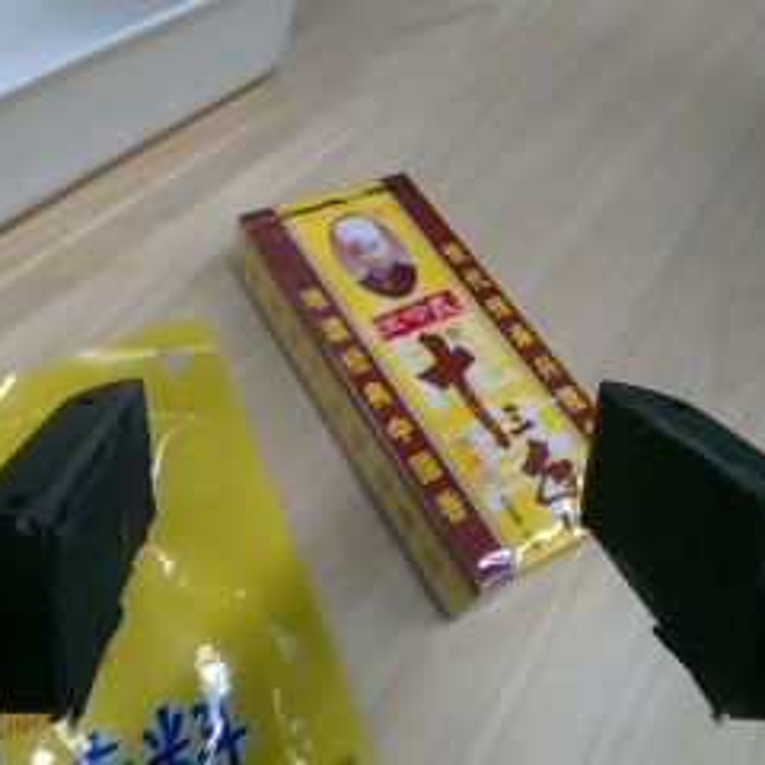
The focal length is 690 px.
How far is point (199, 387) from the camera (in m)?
0.162
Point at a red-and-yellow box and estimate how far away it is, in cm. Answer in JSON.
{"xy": [457, 406], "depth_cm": 17.2}
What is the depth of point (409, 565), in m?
0.172
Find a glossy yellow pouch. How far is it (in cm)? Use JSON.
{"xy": [218, 690], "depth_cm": 13.3}
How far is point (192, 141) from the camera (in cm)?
24.4
